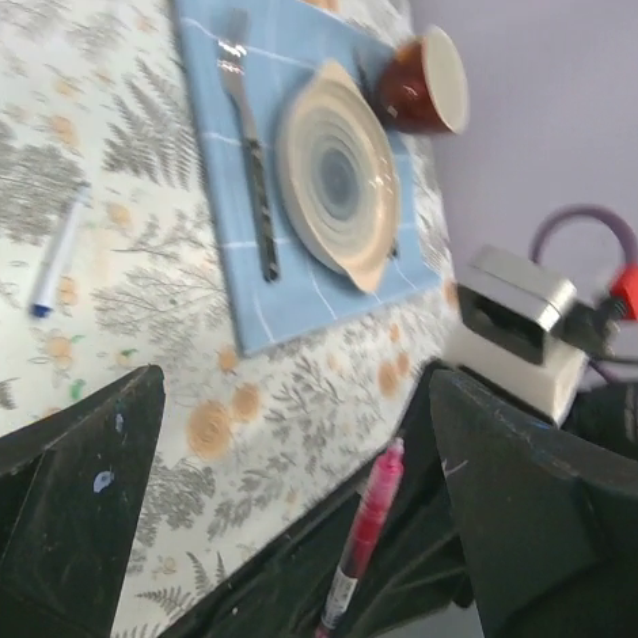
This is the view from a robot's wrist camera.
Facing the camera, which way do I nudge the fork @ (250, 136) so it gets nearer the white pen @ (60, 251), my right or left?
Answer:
Right.
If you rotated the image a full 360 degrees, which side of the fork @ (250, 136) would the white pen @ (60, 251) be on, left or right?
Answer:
Left.
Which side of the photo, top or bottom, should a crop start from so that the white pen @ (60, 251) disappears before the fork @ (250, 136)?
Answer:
Bottom.
